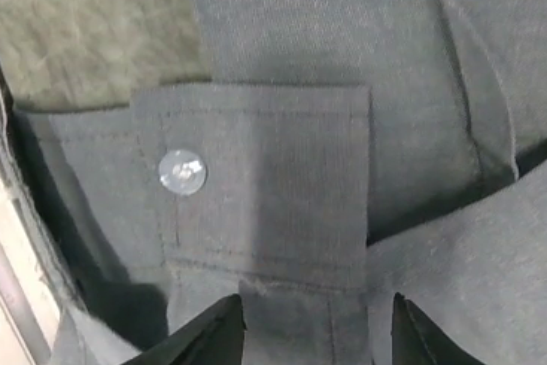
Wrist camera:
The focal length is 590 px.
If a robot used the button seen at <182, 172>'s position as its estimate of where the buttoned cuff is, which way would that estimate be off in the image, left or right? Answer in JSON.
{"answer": "left"}
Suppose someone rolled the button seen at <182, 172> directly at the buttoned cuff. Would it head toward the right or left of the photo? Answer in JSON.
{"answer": "right"}
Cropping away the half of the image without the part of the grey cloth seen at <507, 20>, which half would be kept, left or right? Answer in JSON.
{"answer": "right"}
